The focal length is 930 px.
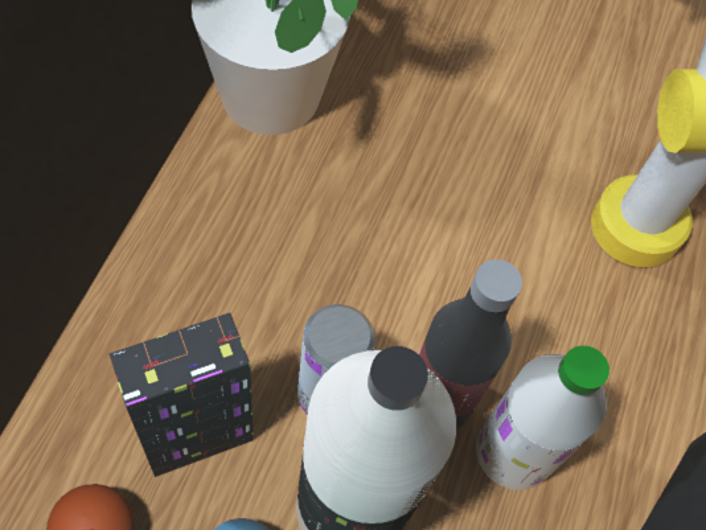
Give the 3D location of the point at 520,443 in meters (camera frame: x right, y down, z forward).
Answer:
(0.122, 0.130, 0.690)

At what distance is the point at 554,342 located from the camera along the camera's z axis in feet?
2.76

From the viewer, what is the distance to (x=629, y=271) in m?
0.88

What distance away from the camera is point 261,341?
81.8 cm

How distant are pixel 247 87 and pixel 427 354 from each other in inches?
11.96

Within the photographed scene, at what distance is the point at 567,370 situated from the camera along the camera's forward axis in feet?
2.02

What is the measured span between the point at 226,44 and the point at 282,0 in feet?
0.23

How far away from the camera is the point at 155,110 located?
3.942 ft

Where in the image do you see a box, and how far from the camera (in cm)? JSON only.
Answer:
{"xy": [188, 393], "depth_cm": 61.9}

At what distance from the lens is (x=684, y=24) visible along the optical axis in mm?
1029

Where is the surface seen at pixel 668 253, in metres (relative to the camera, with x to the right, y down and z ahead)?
(0.285, -0.011, 0.862)

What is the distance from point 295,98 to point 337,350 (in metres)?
0.28

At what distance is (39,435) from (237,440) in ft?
0.55

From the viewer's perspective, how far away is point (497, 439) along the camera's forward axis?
0.72 m

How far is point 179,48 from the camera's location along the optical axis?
1.20m
